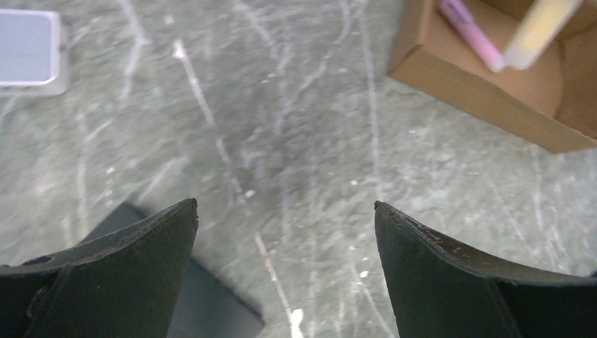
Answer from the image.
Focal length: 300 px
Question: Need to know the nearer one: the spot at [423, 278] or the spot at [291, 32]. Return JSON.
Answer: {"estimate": "spot at [423, 278]"}

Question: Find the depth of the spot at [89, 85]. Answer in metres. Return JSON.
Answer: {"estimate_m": 0.285}

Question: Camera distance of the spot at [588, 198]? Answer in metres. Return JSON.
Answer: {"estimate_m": 0.400}

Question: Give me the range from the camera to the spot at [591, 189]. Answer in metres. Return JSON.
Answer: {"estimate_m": 0.405}

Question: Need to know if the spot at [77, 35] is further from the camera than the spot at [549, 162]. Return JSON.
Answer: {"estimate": false}

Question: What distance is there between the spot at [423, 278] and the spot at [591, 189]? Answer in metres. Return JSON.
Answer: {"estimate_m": 0.477}

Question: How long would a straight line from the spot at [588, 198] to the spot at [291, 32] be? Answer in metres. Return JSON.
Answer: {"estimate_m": 0.443}

